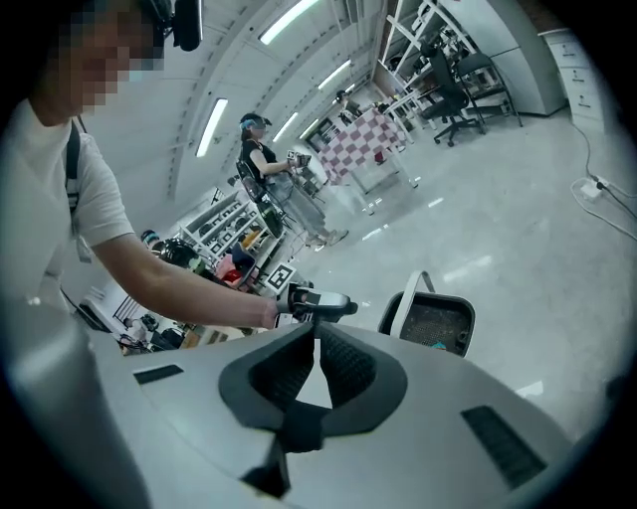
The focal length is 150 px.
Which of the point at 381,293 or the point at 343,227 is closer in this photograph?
the point at 381,293

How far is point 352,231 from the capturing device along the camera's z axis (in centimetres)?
160.4

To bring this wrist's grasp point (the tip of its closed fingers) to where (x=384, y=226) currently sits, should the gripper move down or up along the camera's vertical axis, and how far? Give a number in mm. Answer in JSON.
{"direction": "up", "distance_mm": 290}

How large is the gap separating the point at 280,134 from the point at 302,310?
17.994 ft

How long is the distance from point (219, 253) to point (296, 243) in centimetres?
163.5

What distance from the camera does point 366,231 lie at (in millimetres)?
1391

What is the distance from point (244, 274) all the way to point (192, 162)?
2.919 m

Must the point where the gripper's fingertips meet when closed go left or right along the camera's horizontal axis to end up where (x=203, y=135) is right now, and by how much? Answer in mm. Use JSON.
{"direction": "left", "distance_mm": 1973}

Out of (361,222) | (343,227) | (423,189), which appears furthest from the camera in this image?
(343,227)

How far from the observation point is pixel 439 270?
0.633 metres

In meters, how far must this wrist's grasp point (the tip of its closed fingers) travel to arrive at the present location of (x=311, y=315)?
0.229

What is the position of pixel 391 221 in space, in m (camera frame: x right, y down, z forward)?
(0.623, -0.276, 1.198)

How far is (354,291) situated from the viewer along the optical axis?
991mm

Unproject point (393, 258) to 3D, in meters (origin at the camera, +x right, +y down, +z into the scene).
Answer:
(0.489, 0.037, 0.923)

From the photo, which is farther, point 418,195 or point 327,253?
point 327,253

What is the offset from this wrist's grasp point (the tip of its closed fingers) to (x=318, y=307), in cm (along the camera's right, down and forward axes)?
(0.7, 5.9, 19.3)

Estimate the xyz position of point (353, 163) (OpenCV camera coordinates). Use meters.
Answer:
(0.315, -0.810, 1.218)

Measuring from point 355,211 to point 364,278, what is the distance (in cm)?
119.8

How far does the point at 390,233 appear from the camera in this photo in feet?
3.640

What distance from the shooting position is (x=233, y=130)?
281.5 centimetres

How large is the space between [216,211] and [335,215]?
9.890 ft

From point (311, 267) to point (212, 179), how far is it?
14.681ft

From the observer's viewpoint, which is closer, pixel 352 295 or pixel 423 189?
pixel 352 295

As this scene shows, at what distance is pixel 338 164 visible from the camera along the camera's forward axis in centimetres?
125.5

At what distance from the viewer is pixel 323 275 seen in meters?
1.424

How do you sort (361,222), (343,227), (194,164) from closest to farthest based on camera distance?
(361,222) < (343,227) < (194,164)

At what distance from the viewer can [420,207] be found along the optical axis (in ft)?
3.354
